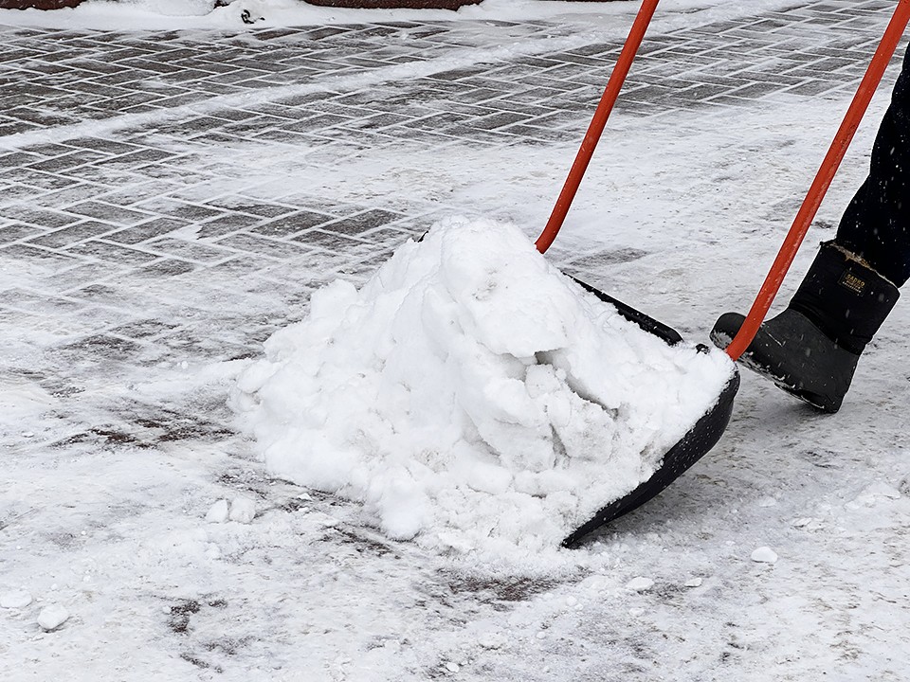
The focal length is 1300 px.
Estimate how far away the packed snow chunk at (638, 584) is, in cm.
219.9
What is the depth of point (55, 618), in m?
2.039
